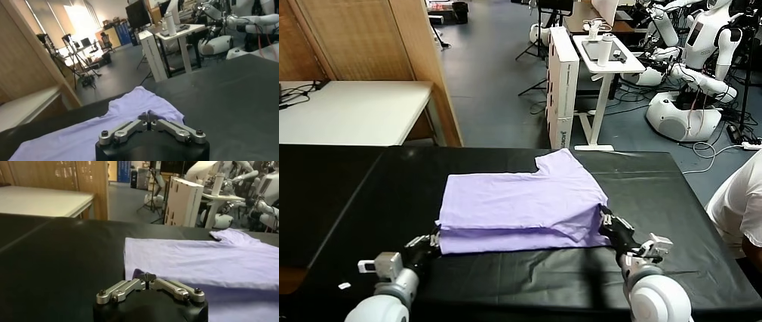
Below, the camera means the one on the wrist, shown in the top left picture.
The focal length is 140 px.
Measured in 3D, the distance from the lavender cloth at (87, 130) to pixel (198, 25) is 1.26 metres.
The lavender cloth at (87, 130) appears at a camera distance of 0.46 metres.
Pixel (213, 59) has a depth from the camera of 2.46 metres.
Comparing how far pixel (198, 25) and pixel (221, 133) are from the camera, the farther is pixel (198, 25).
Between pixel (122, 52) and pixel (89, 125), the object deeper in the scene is pixel (122, 52).
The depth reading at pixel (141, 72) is 3.18 metres.
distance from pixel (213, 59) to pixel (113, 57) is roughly 4.06 metres
